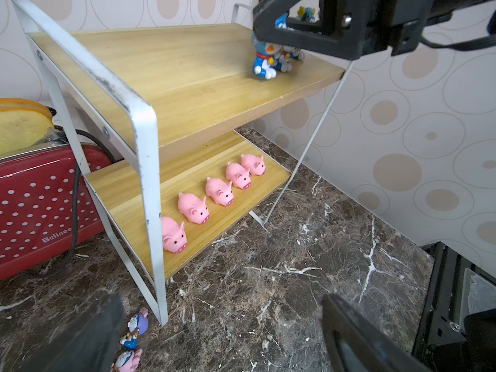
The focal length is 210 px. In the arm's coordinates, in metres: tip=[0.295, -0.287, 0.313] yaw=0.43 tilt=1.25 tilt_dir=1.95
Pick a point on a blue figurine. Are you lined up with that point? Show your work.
Blue figurine: at (261, 60)
Going straight down, the gripper lands: below the picture
Gap right in the picture: about 0.029 m
Gap up in the picture: about 0.175 m
Picture right, in the arm's axes = (cos(yaw), sin(yaw)) = (cos(0.43), sin(0.43)) = (0.909, 0.417)
Picture up, in the arm's axes = (-sin(yaw), cos(yaw)) = (-0.417, 0.909)
Move = gap right * picture right + gap up * picture up = 0.029 * (0.909, 0.417) + 0.175 * (-0.417, 0.909) = (-0.047, 0.171) m
Goal = tip + move = (0.295, -0.287) + (-0.047, 0.171) = (0.248, -0.116) m
Length of the move = sqrt((-0.047)^2 + 0.171^2) = 0.177 m
Lined up (within 0.02 m)? 0.177 >= 0.02, so no
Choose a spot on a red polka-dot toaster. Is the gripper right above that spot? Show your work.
Red polka-dot toaster: at (6, 209)
Going straight down, the gripper lands: below the picture
Gap right in the picture: about -0.273 m
Gap up in the picture: about 0.147 m
Picture right, in the arm's axes = (cos(yaw), sin(yaw)) = (cos(0.43), sin(0.43)) = (0.909, 0.417)
Picture up, in the arm's axes = (-sin(yaw), cos(yaw)) = (-0.417, 0.909)
Move = gap right * picture right + gap up * picture up = -0.273 * (0.909, 0.417) + 0.147 * (-0.417, 0.909) = (-0.309, 0.020) m
Goal = tip + move = (0.295, -0.287) + (-0.309, 0.020) = (-0.014, -0.267) m
Length of the move = sqrt((-0.309)^2 + 0.020^2) = 0.310 m
Lined up (within 0.02 m)? 0.310 >= 0.02, so no
